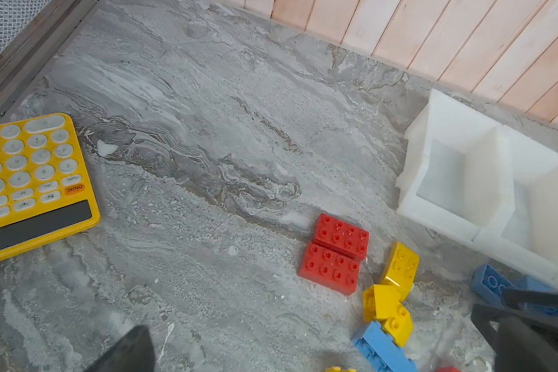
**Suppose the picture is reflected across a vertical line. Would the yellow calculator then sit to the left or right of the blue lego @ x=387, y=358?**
right

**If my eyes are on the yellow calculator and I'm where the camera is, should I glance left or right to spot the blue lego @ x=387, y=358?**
right

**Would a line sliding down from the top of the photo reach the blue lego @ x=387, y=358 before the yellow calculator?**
no

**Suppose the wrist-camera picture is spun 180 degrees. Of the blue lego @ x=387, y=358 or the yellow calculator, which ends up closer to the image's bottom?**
the yellow calculator

